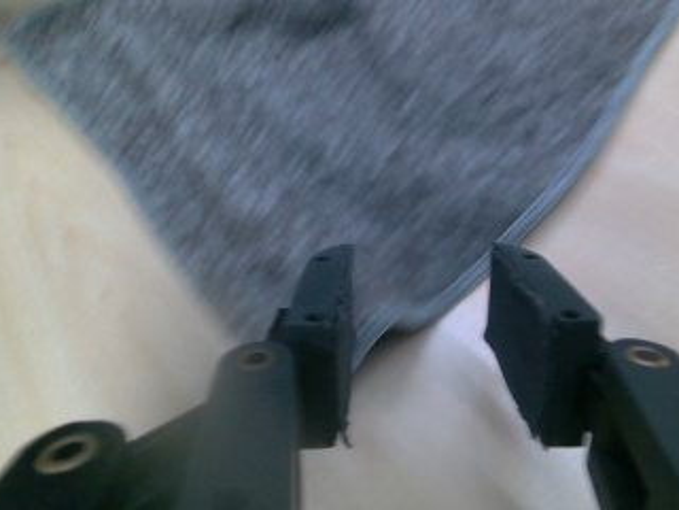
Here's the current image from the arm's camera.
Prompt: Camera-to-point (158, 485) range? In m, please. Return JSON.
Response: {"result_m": 0.06}

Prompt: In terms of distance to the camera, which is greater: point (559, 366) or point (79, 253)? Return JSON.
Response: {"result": "point (79, 253)"}

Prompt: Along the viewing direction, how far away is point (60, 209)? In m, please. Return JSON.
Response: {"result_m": 0.21}

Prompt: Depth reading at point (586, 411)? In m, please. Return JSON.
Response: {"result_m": 0.07}

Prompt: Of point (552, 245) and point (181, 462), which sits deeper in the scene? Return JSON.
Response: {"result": "point (552, 245)"}

